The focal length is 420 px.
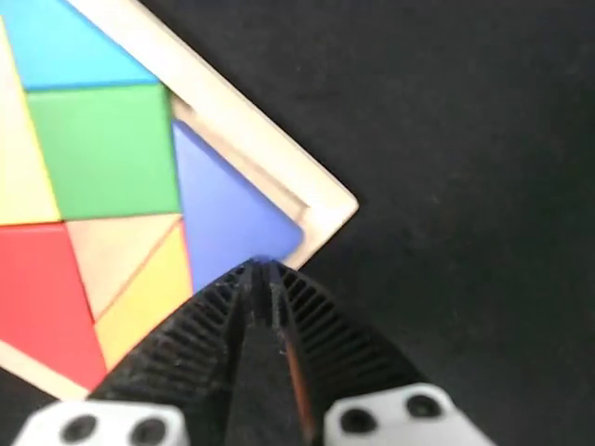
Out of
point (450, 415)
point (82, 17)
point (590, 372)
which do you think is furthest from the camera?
point (590, 372)

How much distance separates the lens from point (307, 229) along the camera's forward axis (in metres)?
0.131

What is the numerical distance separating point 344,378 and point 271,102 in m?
0.075

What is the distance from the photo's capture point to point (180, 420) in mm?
73

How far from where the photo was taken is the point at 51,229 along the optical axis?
127 mm

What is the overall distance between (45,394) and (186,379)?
0.103 metres

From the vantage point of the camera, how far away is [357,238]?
13.4 cm

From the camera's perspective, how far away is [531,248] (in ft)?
0.451

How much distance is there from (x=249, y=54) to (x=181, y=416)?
3.49 inches

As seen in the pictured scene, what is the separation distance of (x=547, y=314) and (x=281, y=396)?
9.8cm

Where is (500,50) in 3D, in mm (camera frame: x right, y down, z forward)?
(57, -45, 115)

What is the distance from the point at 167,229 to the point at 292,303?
47 millimetres

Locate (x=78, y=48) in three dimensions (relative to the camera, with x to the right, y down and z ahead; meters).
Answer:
(-0.055, -0.043, 0.109)

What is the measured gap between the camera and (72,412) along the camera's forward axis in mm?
75

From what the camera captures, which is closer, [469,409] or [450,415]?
[450,415]

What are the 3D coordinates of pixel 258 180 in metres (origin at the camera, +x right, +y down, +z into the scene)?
(-0.010, -0.011, 0.127)

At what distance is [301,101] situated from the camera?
119mm

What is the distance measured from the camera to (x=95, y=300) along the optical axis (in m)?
0.139

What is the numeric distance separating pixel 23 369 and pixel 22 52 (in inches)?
4.18

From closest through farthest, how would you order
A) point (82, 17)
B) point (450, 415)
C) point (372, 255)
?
point (450, 415)
point (82, 17)
point (372, 255)

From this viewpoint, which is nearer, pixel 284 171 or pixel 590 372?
pixel 284 171

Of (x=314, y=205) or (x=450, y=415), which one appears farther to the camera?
(x=314, y=205)

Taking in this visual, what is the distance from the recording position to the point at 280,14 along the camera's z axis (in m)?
0.111
